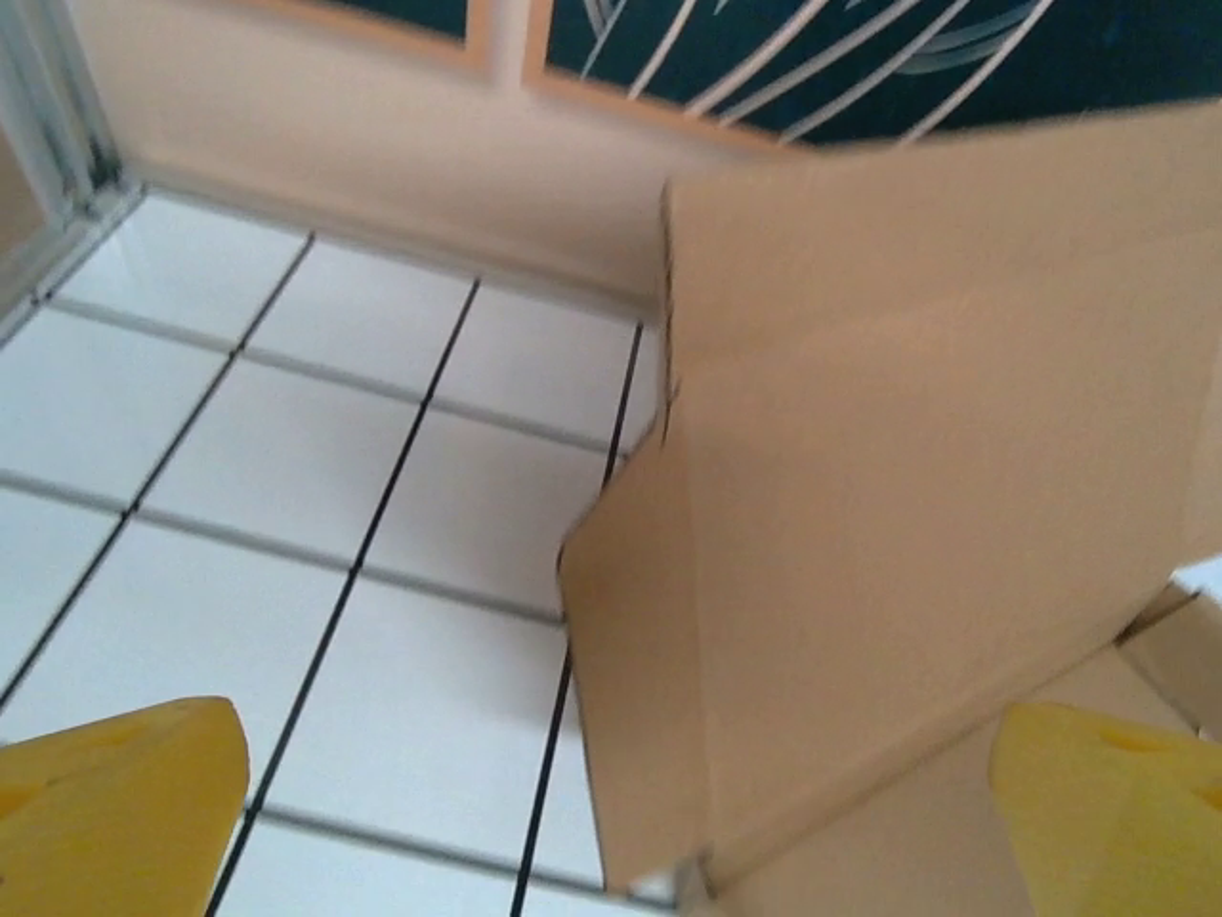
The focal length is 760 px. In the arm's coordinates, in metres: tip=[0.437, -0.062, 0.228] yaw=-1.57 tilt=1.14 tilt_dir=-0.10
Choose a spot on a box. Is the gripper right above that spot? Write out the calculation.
Box: at (927, 467)
Going straight down, the gripper lands: below the picture
Gap right in the picture ≈ 0.120 m
Gap up in the picture ≈ 0.120 m
Picture right, in the arm's axes = (cos(yaw), sin(yaw)) = (cos(-1.57), sin(-1.57)) = (0.001, -1.000)
Picture up, in the arm's axes = (-sin(yaw), cos(yaw)) = (1.000, 0.001)
Move = gap right × picture right + gap up × picture up = 0.120 × (0.001, -1.000) + 0.120 × (1.000, 0.001) = (0.120, -0.120) m
Goal = tip + move = (0.437, -0.062) + (0.120, -0.120) = (0.557, -0.182) m
Distance to move = √(0.120² + (-0.120)²) = 0.170 m
Lined up (within 0.02 m)? 0.170 ≥ 0.02, so no
